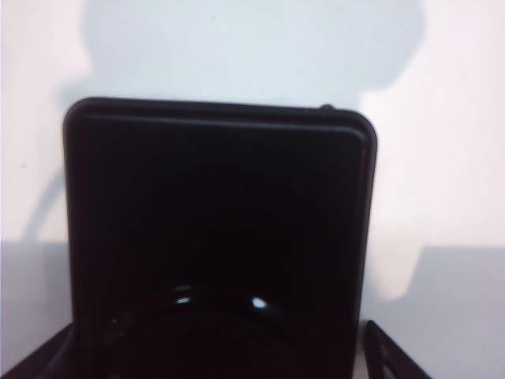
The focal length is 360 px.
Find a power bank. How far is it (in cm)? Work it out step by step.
Pixel: (217, 238)
Opposite edges: (69, 238), (365, 251)
Apparent size = sqrt((365 - 69)^2 + (251 - 238)^2) = 296 px
Real size: about 6.9 cm
Depth = focal length * real size / apparent size = 360 * 6.9 / 296 = 8.4 cm
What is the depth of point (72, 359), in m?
0.08
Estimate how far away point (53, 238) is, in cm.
9.7
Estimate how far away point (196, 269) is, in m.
0.08
